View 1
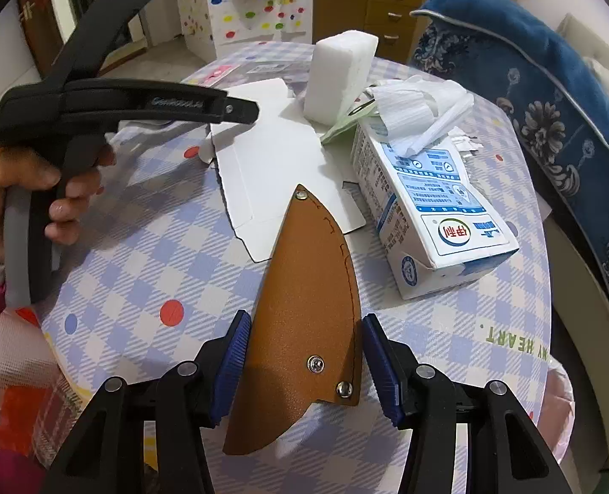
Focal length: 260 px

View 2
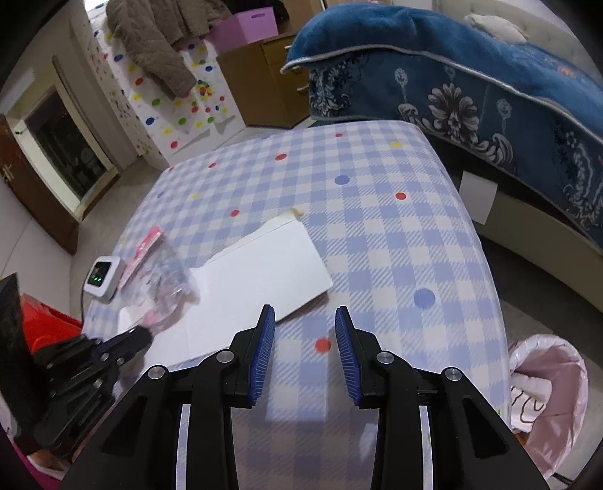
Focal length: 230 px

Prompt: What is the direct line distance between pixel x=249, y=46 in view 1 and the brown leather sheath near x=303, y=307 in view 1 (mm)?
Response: around 432 mm

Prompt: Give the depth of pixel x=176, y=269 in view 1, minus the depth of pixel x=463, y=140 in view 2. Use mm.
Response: -161 mm

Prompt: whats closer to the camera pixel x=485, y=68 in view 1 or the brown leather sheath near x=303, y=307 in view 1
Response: the brown leather sheath near x=303, y=307 in view 1

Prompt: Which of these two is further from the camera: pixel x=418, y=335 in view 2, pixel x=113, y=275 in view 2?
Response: pixel x=113, y=275 in view 2

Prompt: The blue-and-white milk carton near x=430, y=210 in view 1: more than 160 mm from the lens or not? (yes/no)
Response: no

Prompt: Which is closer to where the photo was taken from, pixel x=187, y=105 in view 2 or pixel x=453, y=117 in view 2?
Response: pixel x=453, y=117 in view 2

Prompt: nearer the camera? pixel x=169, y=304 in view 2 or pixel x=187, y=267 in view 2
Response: pixel x=169, y=304 in view 2

